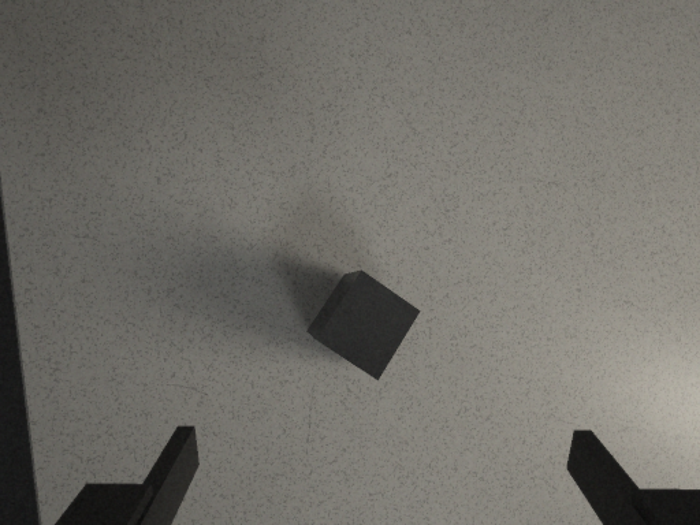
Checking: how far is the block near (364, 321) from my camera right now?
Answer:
The camera is 7.5 inches from the block near (364, 321).
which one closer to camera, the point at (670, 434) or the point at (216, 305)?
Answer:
Looks like the point at (216, 305).
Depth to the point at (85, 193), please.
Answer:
8.3 inches from the camera.
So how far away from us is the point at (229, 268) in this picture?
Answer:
The point at (229, 268) sits about 8.7 inches away.
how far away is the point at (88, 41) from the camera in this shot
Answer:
The point at (88, 41) sits about 8.5 inches away.
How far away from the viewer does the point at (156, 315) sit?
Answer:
Looks like 8.4 inches.
